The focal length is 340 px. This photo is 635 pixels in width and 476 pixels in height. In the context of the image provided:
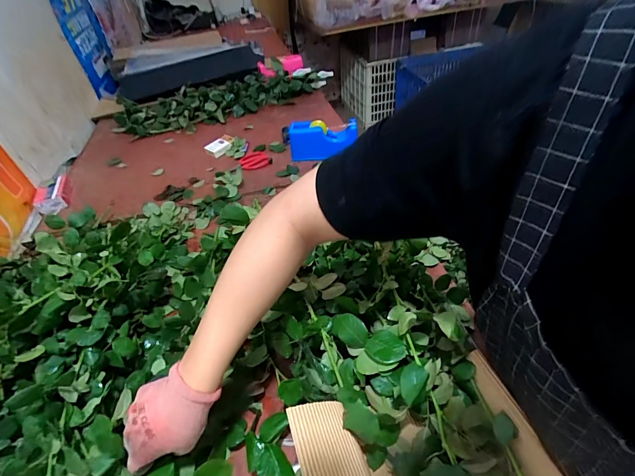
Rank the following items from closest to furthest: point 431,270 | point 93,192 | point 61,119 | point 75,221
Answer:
point 431,270
point 75,221
point 93,192
point 61,119

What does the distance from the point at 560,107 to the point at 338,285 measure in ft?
1.091

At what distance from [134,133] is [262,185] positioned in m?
0.772

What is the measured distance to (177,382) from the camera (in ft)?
1.225

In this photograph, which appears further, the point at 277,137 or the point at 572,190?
the point at 277,137

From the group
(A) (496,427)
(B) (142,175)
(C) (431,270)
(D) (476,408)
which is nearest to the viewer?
(A) (496,427)

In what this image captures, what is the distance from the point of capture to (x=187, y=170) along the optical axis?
1.148 m

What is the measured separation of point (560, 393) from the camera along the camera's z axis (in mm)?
230

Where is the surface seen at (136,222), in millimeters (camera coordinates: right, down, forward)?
(-467, -39, 890)

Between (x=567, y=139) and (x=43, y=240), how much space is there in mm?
705

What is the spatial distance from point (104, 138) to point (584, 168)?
1.633 m

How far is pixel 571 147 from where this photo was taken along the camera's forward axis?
19.2 centimetres

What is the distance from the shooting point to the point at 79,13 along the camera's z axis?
1854 millimetres

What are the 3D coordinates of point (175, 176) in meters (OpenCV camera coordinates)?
(-0.461, -0.200, 1.120)

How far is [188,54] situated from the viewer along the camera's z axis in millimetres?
2078

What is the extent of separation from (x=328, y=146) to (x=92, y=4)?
2.106 m

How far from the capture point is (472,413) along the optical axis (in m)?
0.356

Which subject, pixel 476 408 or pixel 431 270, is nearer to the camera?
pixel 476 408

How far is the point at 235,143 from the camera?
1.170m

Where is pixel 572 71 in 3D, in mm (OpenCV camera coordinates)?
(135, -88, 182)

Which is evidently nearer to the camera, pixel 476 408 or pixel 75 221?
pixel 476 408

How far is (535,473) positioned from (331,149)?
2.955ft

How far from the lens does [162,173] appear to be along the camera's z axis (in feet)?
3.629
